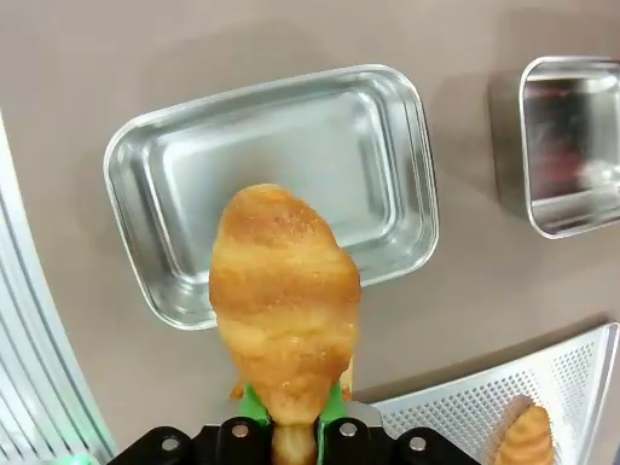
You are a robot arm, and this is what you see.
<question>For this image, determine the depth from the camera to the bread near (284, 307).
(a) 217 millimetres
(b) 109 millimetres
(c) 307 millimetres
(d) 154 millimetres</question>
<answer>(b) 109 millimetres</answer>
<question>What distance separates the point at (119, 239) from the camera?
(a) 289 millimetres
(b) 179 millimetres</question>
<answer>(a) 289 millimetres</answer>
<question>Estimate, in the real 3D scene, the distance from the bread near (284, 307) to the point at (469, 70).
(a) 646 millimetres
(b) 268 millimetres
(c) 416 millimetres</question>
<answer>(b) 268 millimetres</answer>
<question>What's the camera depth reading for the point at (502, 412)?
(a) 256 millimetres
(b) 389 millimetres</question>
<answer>(b) 389 millimetres</answer>
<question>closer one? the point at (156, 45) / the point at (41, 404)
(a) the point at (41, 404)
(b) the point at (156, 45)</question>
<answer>(b) the point at (156, 45)</answer>
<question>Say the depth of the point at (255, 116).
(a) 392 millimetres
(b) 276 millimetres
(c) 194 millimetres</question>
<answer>(b) 276 millimetres</answer>
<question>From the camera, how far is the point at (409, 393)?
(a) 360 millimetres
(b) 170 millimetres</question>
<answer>(a) 360 millimetres</answer>
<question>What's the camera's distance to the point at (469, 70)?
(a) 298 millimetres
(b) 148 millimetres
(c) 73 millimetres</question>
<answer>(a) 298 millimetres</answer>
